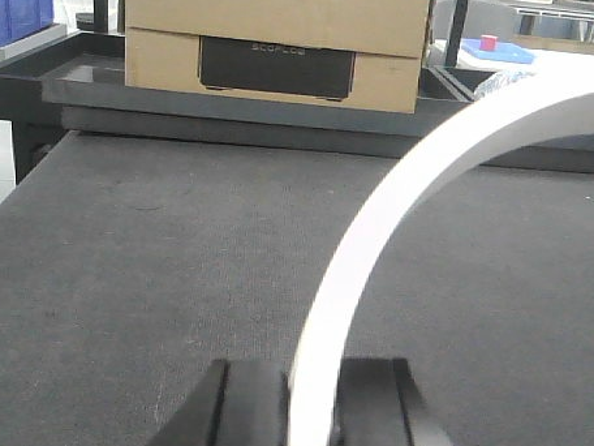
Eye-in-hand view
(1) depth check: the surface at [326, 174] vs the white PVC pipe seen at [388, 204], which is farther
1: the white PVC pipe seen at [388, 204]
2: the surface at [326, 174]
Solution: 2: the surface at [326, 174]
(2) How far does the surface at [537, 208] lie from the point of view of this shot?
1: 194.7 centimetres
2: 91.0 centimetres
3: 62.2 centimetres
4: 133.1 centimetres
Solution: 2: 91.0 centimetres
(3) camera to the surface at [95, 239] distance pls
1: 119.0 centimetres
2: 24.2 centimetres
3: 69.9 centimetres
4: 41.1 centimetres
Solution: 3: 69.9 centimetres
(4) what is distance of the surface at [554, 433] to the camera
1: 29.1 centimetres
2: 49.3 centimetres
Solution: 2: 49.3 centimetres
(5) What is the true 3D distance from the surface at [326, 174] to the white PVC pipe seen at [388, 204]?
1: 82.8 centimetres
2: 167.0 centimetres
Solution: 1: 82.8 centimetres
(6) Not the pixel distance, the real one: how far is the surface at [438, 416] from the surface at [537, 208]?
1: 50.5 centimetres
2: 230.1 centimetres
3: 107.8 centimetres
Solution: 1: 50.5 centimetres
